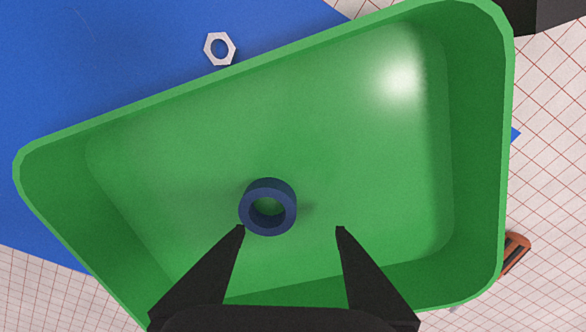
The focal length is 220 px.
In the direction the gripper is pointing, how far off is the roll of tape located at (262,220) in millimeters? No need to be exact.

The roll of tape located at (262,220): 28 millimetres.

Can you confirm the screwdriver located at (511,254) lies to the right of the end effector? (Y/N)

Y

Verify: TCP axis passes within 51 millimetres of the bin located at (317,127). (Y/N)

N

